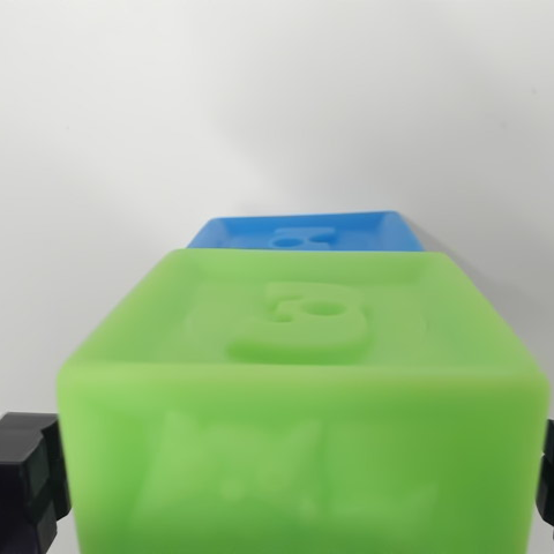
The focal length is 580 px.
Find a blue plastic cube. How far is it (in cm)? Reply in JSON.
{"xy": [367, 230], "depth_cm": 14.9}
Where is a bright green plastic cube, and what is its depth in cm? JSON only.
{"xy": [277, 403], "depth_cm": 6.6}
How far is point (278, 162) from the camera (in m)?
0.160
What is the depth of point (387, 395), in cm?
6.6
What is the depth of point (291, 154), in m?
0.159
